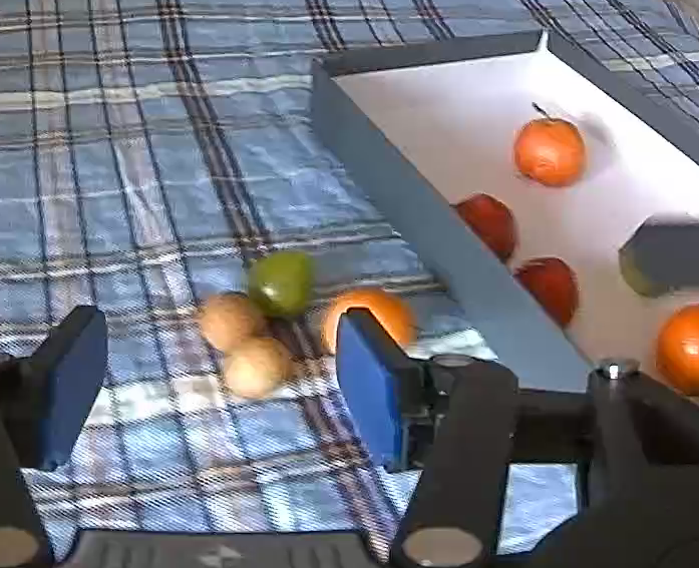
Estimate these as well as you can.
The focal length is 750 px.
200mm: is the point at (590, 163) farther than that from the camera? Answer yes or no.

Yes

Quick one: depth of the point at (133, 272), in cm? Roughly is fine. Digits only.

31

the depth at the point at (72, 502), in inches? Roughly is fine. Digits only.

9

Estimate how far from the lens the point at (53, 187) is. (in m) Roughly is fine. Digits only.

0.35

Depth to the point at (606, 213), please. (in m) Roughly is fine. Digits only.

0.38

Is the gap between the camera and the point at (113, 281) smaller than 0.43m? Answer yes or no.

Yes

